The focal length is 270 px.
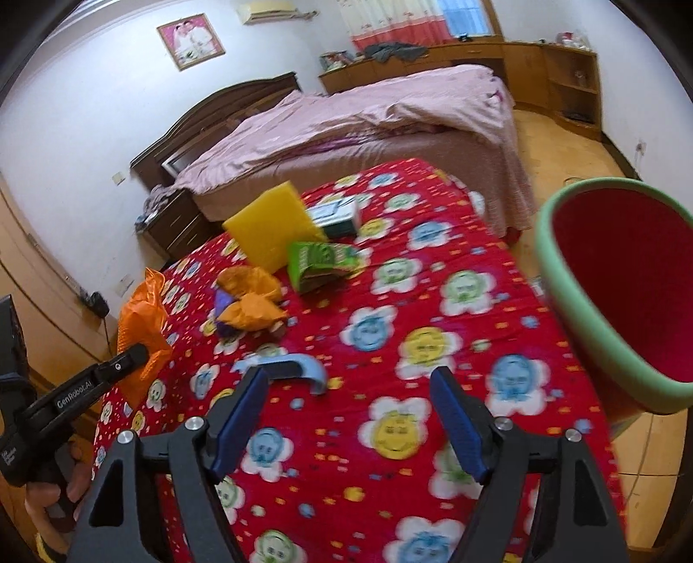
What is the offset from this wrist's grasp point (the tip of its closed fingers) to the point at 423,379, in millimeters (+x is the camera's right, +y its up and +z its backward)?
(44, -10, -18)

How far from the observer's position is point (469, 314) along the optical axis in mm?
160

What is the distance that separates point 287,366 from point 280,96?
3024 millimetres

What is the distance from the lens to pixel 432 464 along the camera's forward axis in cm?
11.4

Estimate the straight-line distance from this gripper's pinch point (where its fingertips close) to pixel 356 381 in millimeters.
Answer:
38

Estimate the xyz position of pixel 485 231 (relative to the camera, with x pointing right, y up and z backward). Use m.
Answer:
(0.120, 0.061, -0.205)

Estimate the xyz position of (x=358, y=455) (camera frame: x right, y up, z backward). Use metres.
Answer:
(0.006, -0.087, -0.132)

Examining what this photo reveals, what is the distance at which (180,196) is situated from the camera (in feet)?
4.827

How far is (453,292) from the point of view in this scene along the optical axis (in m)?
0.176

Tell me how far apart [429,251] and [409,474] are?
0.165 m

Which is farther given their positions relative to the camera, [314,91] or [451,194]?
[314,91]

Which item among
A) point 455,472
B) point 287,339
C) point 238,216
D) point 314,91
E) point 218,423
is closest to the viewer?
point 218,423

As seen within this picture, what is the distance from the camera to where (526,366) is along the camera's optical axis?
124mm

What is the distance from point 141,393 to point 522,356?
288 millimetres

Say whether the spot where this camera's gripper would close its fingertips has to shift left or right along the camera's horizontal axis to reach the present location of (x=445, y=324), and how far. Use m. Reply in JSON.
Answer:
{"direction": "right", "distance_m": 0.063}

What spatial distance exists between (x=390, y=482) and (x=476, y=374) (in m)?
0.077

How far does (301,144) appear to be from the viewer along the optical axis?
93.4 centimetres

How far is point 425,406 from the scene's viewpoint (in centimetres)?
13.6

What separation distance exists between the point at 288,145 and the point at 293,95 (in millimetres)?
1959

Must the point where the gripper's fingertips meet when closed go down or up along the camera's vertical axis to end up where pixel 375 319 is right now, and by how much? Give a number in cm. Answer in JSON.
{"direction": "up", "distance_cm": 2.3}

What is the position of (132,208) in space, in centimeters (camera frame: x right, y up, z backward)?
(-163.1, 70.2, -143.9)

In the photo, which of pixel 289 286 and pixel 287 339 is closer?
pixel 287 339

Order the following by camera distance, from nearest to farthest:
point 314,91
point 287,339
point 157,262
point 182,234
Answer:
point 287,339 → point 182,234 → point 157,262 → point 314,91

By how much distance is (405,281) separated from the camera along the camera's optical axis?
20.0 centimetres

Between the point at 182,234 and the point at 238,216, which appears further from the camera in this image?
the point at 182,234

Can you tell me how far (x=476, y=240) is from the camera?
7.76 inches

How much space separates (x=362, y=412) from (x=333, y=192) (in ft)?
0.975
